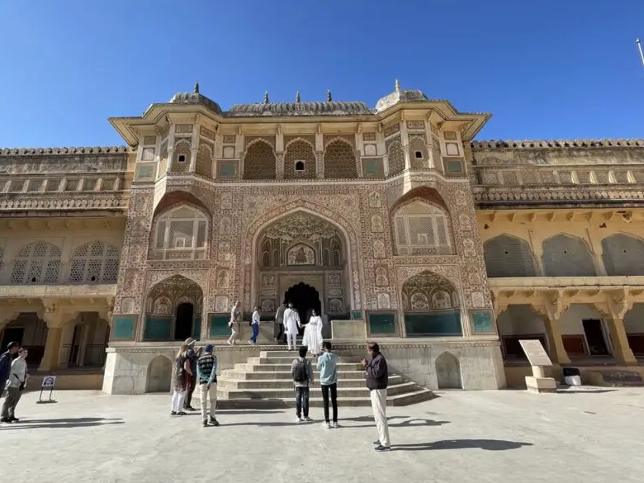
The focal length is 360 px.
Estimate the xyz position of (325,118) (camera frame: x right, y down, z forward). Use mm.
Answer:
(96, -4894, 14445)

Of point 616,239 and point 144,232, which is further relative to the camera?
point 616,239

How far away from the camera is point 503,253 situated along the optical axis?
15.4 m

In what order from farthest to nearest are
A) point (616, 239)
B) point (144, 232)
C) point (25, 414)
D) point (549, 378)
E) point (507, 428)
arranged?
point (616, 239) → point (144, 232) → point (549, 378) → point (25, 414) → point (507, 428)

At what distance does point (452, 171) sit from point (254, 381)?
1069 cm

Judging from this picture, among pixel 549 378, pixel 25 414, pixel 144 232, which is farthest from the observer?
pixel 144 232

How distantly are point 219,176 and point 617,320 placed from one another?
16.2m

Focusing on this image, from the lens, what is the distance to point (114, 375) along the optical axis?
35.9ft

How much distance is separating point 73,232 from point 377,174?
12550 mm

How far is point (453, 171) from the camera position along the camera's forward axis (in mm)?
14336

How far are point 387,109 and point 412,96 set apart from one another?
4.23 feet

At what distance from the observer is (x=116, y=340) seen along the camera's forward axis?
1142 cm

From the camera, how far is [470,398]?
958 cm

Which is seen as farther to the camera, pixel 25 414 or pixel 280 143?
pixel 280 143

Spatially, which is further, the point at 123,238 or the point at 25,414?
the point at 123,238

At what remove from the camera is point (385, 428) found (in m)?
4.76

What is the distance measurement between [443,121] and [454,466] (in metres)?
13.4

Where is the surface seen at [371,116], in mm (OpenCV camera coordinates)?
(1891, -4954, 14567)

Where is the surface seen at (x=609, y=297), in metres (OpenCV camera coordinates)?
(10.94, 2.14, 14.75)

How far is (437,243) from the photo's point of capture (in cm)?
1333

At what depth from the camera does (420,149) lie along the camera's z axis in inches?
555

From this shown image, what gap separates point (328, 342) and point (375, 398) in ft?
4.43

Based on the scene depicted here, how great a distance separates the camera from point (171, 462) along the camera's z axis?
4.04 m
